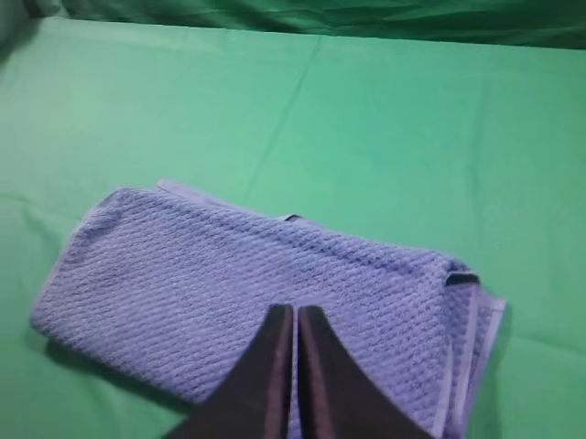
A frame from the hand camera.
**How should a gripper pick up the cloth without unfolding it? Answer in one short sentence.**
Pinch all of its layers together at a folded edge and lift it slowly.

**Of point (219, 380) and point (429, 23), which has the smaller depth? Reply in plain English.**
Between point (219, 380) and point (429, 23), the one more in the foreground is point (219, 380).

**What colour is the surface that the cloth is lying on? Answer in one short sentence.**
The surface is green.

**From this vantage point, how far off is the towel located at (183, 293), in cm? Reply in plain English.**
Looking through the camera, the towel located at (183, 293) is about 44.3 cm away.

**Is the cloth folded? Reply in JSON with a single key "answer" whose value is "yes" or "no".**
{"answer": "yes"}

